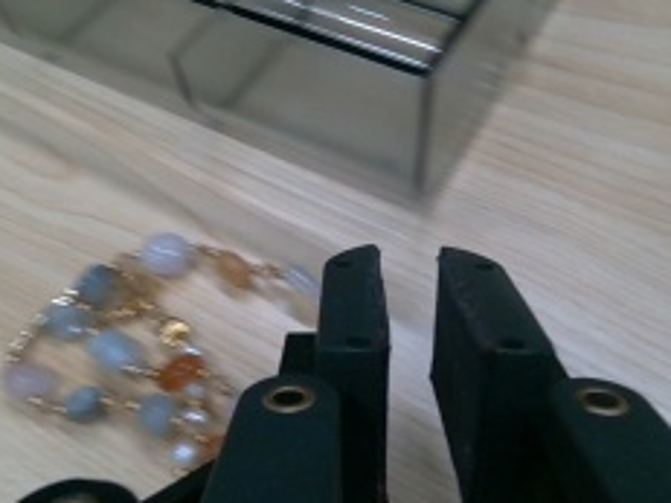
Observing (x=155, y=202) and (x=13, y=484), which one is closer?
(x=13, y=484)

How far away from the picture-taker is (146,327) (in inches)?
5.34

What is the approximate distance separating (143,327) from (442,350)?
0.070m

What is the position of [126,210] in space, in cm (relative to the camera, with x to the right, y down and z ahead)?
(-5.0, -1.0, 15.4)

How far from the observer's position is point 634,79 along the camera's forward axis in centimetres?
16.9

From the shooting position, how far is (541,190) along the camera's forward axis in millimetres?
150

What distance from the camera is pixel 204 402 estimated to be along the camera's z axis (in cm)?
12.5

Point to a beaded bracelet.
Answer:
(126, 347)

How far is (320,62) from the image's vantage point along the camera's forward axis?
11.7cm

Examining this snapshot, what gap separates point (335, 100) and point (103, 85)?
0.277 ft

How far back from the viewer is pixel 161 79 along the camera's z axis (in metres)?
0.154

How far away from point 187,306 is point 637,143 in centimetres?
11.6

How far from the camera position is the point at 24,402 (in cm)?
12.8

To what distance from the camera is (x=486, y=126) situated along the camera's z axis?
16.2cm

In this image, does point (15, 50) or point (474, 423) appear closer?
point (474, 423)

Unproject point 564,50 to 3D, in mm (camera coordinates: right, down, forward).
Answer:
(64, -56, 176)

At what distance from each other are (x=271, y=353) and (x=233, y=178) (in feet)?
0.160

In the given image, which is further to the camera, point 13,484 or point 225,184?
point 225,184
